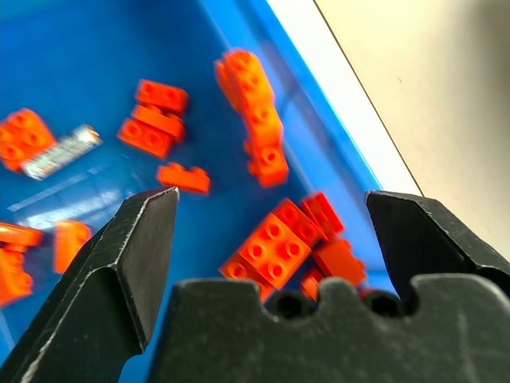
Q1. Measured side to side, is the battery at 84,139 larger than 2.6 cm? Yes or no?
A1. No.

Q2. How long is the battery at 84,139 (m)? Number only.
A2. 0.048

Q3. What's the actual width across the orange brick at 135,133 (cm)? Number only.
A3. 1.6

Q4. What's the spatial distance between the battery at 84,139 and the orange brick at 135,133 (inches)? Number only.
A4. 1.3

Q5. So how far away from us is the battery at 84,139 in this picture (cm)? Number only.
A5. 19.7

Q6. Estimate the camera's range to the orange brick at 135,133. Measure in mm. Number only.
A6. 201

